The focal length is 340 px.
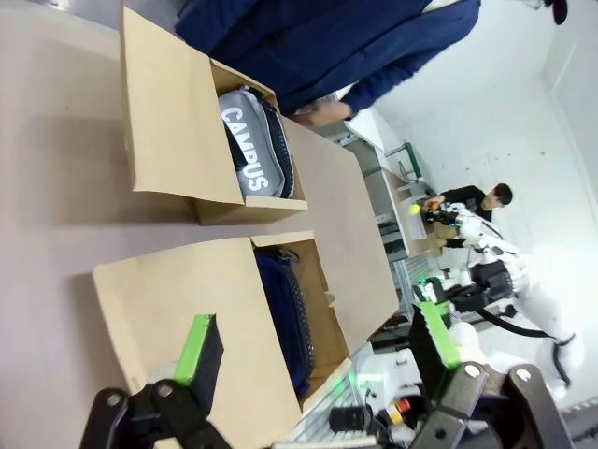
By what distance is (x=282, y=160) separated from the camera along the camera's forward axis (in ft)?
1.81

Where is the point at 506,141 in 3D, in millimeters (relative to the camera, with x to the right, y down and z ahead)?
(2036, -857, 2808)

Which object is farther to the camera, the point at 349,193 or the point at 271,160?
the point at 349,193

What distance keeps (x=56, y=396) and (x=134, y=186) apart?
21.3cm

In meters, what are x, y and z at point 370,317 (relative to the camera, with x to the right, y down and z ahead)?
(0.199, 0.245, 0.908)

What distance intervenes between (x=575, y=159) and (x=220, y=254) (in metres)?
3.54

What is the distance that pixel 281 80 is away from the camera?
796 millimetres

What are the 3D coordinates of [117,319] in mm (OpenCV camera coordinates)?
(-163, 81, 268)

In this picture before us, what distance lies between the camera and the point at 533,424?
6.4 centimetres

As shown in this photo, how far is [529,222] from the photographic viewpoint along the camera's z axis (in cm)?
268.9

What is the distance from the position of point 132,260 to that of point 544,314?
742 millimetres

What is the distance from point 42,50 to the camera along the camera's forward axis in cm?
29.0

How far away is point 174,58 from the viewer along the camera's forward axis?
36.4 cm

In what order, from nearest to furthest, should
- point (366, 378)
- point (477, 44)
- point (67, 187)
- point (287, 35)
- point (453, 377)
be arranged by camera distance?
point (453, 377) → point (67, 187) → point (287, 35) → point (366, 378) → point (477, 44)

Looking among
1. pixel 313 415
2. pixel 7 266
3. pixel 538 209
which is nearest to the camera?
pixel 7 266

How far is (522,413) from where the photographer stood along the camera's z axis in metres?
0.07

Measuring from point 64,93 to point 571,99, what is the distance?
3.65 metres

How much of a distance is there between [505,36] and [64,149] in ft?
10.01

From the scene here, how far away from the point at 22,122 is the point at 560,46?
11.684 feet

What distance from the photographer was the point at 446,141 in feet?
10.19

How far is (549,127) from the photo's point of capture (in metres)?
2.59

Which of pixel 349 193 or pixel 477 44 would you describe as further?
pixel 477 44

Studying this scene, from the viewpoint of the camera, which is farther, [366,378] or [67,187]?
[366,378]
